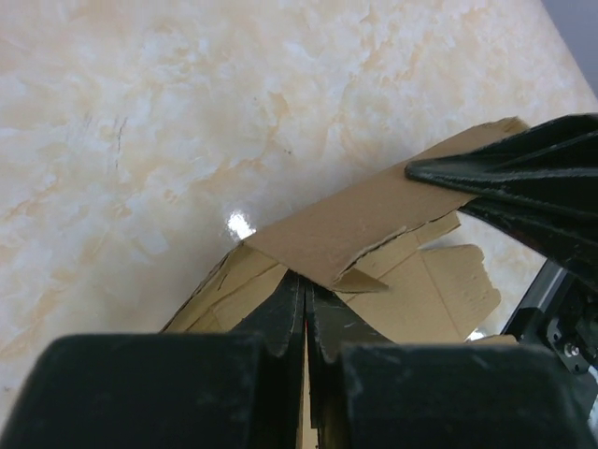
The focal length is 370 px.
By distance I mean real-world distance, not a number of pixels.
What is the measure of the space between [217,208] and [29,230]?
4.03 inches

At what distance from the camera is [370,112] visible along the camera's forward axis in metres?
0.31

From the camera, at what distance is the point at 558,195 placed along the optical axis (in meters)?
0.13

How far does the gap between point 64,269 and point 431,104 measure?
32.4cm

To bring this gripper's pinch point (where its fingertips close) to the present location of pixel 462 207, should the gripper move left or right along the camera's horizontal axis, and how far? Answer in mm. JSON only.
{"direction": "right", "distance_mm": 67}

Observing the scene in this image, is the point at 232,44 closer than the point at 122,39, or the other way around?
the point at 122,39

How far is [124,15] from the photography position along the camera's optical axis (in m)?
0.23

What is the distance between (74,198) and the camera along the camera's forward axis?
0.20 meters

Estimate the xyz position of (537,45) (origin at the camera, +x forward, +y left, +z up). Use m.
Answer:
(0.448, -0.290, 0.223)

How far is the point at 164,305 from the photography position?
216mm

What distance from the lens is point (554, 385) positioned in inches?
1.22

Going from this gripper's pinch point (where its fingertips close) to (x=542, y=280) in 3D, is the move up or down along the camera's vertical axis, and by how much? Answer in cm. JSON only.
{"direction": "down", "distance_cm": 3.8}

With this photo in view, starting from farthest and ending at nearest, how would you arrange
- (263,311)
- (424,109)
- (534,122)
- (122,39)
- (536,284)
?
(534,122) → (536,284) → (424,109) → (122,39) → (263,311)

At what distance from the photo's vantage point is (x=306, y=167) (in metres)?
0.27

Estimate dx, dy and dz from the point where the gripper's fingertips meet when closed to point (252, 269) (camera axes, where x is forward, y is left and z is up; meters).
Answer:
(0.085, 0.034, -0.009)

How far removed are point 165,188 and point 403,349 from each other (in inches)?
8.63

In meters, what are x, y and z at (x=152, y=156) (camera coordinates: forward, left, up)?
(0.228, 0.095, 0.043)

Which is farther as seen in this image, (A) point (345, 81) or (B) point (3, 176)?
(A) point (345, 81)

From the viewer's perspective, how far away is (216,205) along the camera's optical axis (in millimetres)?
240

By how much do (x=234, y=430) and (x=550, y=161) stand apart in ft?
0.54

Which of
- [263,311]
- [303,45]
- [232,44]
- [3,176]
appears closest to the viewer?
[263,311]

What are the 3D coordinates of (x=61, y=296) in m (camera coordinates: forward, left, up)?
(0.195, 0.131, -0.038)

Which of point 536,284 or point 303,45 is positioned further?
point 536,284

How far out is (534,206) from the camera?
0.14 meters

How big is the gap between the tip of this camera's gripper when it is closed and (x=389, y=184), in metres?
0.06

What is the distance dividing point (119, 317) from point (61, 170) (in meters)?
0.09

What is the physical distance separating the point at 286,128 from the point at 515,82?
0.31 m
